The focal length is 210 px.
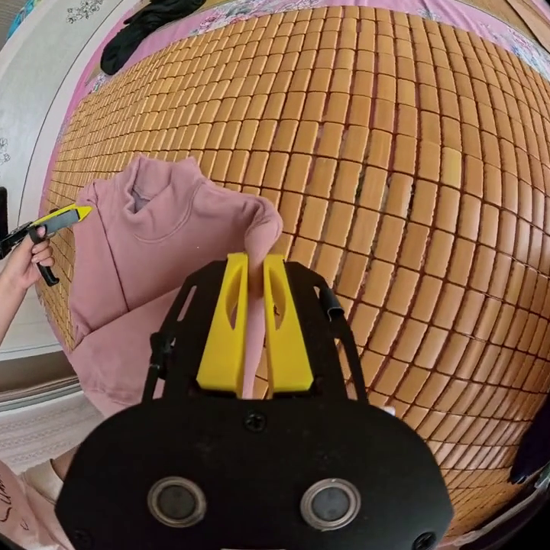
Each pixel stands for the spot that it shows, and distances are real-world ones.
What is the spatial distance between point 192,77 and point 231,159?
195mm

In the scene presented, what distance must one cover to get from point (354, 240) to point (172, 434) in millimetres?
174

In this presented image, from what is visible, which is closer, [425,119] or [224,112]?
[425,119]

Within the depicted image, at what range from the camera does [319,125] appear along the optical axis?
17.1cm

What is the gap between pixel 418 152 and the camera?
145 mm

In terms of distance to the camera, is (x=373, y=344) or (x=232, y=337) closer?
(x=232, y=337)

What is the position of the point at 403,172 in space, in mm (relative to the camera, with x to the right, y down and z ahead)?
(113, -84, 152)

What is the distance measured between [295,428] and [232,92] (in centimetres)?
30.7

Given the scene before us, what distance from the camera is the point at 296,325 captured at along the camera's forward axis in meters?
0.079

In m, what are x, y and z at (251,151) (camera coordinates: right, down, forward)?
(-0.022, -0.128, 0.199)

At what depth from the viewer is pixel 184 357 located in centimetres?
6.5

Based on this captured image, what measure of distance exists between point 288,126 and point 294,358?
8.20 inches

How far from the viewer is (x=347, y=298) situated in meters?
0.179

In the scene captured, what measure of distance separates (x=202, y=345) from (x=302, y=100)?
0.234 metres

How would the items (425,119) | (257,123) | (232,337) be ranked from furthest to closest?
(257,123) → (425,119) → (232,337)

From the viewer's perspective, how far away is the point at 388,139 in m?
0.152

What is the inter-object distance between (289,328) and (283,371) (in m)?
0.017

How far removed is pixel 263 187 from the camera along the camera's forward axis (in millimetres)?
198

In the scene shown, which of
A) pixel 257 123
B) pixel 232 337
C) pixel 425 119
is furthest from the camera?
pixel 257 123

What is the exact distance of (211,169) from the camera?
21.7 centimetres

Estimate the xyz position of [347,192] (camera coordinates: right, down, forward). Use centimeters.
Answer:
(6.4, -6.9, 17.1)

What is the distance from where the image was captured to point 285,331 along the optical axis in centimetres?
7.7

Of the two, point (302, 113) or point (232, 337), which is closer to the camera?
point (232, 337)
